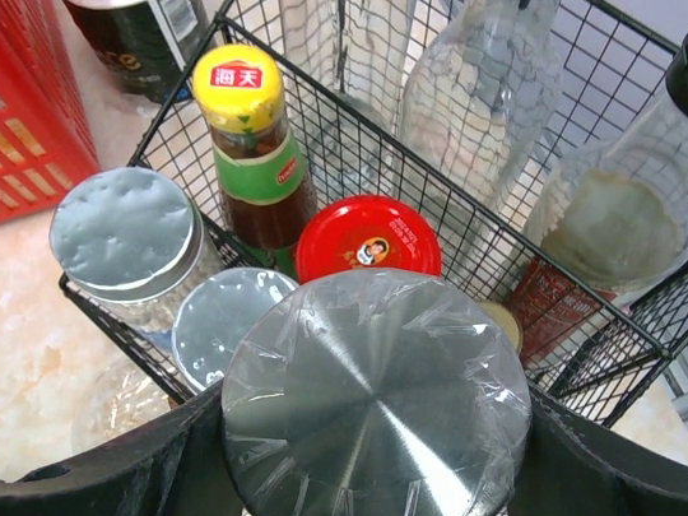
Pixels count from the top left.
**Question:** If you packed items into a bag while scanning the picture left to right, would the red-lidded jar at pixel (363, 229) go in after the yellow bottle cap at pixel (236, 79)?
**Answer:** Yes.

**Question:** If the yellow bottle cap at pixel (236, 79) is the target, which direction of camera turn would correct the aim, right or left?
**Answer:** Left.

